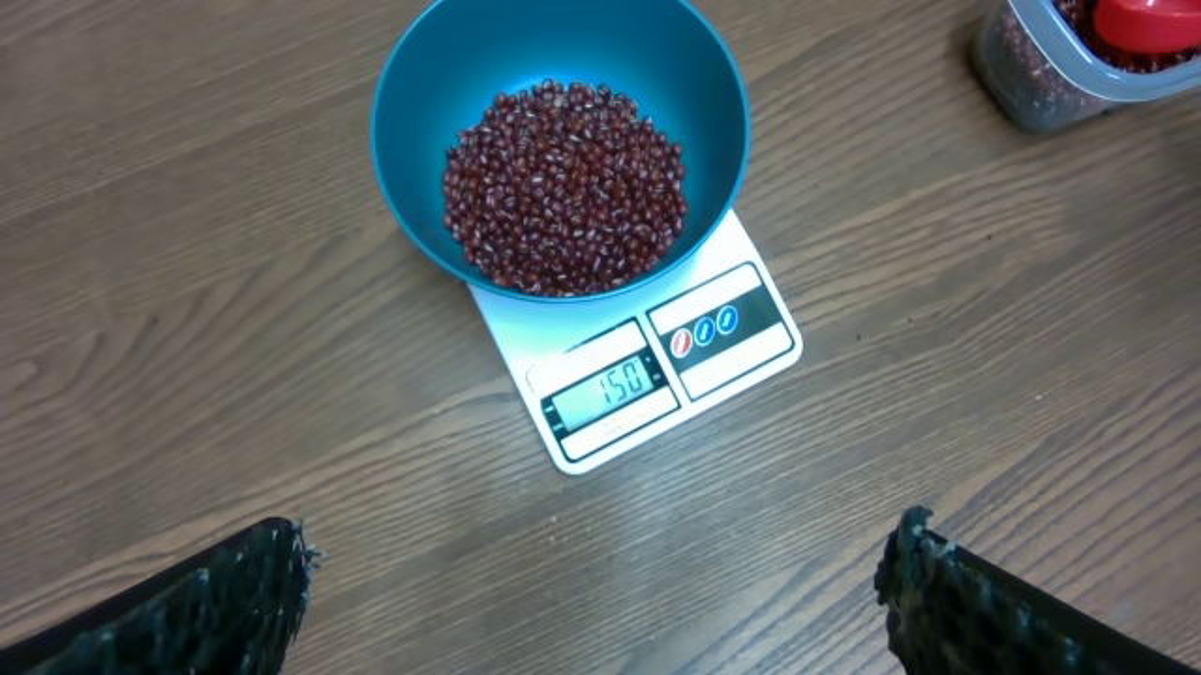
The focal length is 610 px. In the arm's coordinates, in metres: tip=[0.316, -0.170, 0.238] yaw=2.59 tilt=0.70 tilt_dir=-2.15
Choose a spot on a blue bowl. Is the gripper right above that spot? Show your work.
Blue bowl: pixel (404, 113)
Where the gripper would land: (587, 506)
Offset right in the picture ≈ -0.091 m
Offset up in the picture ≈ 0.181 m
Picture right, in the arm's axes = (cos(yaw), sin(yaw)) = (cos(2.59), sin(2.59)) = (-0.852, 0.524)
Picture up, in the arm's axes = (-sin(yaw), cos(yaw)) = (-0.524, -0.852)
Move = offset right × picture right + offset up × picture up = -0.091 × (-0.852, 0.524) + 0.181 × (-0.524, -0.852) = (-0.017, -0.202) m
Target = tip + move = (0.316, -0.170) + (-0.017, -0.202) = (0.299, -0.372) m
Length of the move = √((-0.017)² + (-0.202)²) = 0.203 m
Lined up (within 0.02 m)? 0.203 ≥ 0.02, so no
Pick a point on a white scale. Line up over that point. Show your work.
White scale: pixel (723, 347)
Where the gripper would land: (587, 506)
Offset right in the picture ≈ 0.073 m
Offset up in the picture ≈ 0.086 m
Picture right, in the arm's axes = (cos(yaw), sin(yaw)) = (cos(2.59), sin(2.59)) = (-0.852, 0.524)
Picture up, in the arm's axes = (-sin(yaw), cos(yaw)) = (-0.524, -0.852)
Move = offset right × picture right + offset up × picture up = 0.073 × (-0.852, 0.524) + 0.086 × (-0.524, -0.852) = (-0.107, -0.035) m
Target = tip + move = (0.316, -0.170) + (-0.107, -0.035) = (0.209, -0.205) m
Length of the move = √((-0.107)² + (-0.035)²) = 0.113 m
Lined up before the move (within 0.02 m)? 0.113 ≥ 0.02, so no
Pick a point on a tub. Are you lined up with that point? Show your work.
Tub: pixel (1033, 85)
Where the gripper would land: (587, 506)
Offset right in the picture ≈ 0.252 m
Offset up in the picture ≈ 0.238 m
Picture right, in the arm's axes = (cos(yaw), sin(yaw)) = (cos(2.59), sin(2.59)) = (-0.852, 0.524)
Picture up, in the arm's axes = (-sin(yaw), cos(yaw)) = (-0.524, -0.852)
Move = offset right × picture right + offset up × picture up = 0.252 × (-0.852, 0.524) + 0.238 × (-0.524, -0.852) = (-0.339, -0.071) m
Target = tip + move = (0.316, -0.170) + (-0.339, -0.071) = (-0.023, -0.241) m
Length of the move = √((-0.339)² + (-0.071)²) = 0.346 m
Lined up (within 0.02 m)? 0.346 ≥ 0.02, so no
